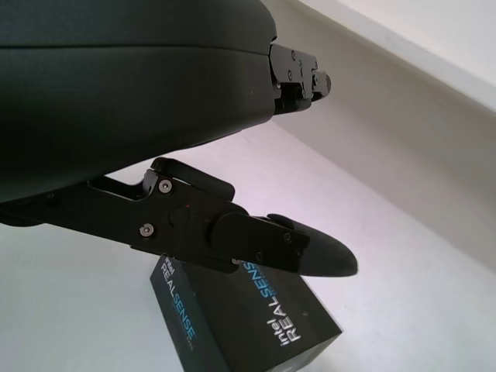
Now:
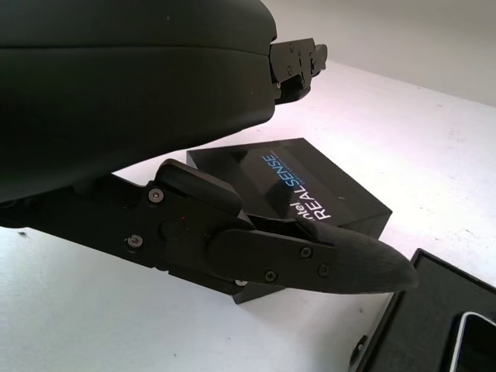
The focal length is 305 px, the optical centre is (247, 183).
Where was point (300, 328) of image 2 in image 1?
out of view
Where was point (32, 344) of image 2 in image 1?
out of view
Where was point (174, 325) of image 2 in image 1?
out of view
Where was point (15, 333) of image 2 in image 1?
out of view
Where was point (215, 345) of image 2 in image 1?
out of view
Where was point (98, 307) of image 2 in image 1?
out of view
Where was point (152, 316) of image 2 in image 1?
out of view
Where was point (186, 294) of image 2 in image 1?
out of view
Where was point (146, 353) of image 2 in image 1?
out of view
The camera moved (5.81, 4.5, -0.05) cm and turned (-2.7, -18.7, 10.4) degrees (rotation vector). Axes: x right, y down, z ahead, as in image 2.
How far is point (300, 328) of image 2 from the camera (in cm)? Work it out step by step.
In image 1: out of view, so can't triangulate
Estimated depth ≈ 14.7 cm
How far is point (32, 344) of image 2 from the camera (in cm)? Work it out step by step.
In image 1: out of view, so can't triangulate
Estimated depth ≈ 12.8 cm
